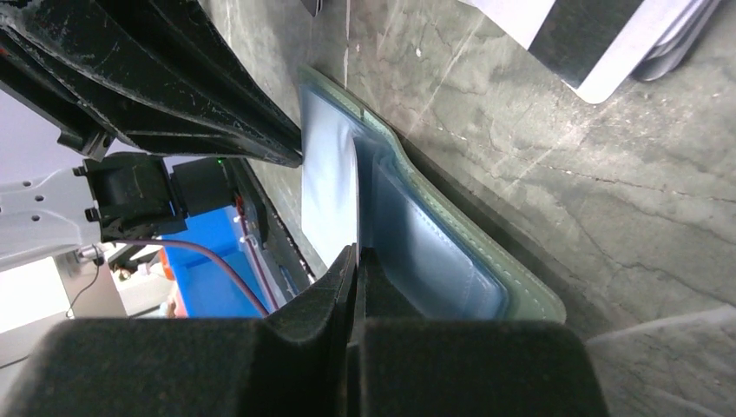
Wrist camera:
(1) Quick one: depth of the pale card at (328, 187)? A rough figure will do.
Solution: around 184 mm
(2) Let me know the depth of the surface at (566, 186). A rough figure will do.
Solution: around 83 mm
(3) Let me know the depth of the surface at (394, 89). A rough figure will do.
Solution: around 128 mm
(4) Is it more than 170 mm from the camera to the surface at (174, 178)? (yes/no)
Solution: yes
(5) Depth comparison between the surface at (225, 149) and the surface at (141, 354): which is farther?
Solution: the surface at (225, 149)
